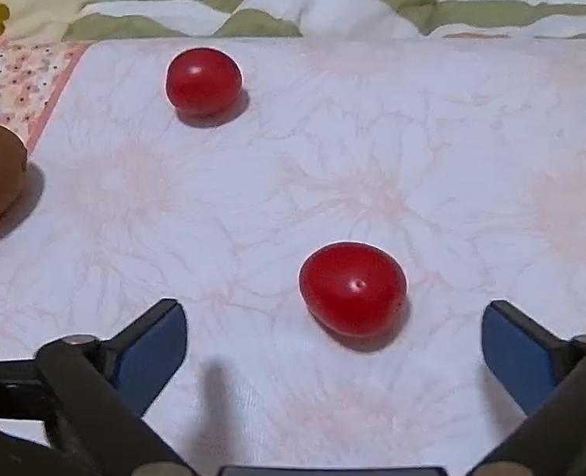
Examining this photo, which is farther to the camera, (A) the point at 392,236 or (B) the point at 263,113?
(B) the point at 263,113

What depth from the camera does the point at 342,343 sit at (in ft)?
0.622

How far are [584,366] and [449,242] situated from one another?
12.1cm

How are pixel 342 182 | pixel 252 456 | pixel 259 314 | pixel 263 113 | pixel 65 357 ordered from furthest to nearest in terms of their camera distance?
pixel 263 113
pixel 342 182
pixel 259 314
pixel 252 456
pixel 65 357

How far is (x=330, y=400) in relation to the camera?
0.179 m

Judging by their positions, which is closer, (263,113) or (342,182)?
(342,182)

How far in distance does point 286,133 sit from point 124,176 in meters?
0.071

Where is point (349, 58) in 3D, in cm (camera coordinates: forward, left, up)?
(26.8, -2.7, 8.5)

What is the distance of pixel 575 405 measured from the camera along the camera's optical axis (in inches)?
2.97

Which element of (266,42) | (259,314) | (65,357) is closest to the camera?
(65,357)

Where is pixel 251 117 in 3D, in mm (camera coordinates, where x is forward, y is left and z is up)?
(251, 18, 52)

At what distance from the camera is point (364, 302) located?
176mm

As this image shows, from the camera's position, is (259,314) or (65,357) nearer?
(65,357)

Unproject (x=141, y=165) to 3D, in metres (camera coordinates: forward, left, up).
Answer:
(0.241, 0.064, 0.030)

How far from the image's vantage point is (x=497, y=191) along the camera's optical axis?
0.714 ft

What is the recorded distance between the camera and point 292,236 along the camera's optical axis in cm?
21.5

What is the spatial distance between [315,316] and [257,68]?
13.6 cm

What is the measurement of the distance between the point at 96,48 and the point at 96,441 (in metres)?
0.270

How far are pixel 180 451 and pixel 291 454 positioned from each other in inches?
1.37

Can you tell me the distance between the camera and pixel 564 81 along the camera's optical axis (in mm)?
249

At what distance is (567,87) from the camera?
247 mm

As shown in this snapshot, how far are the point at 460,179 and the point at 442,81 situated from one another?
58mm

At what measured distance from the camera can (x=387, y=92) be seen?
252mm
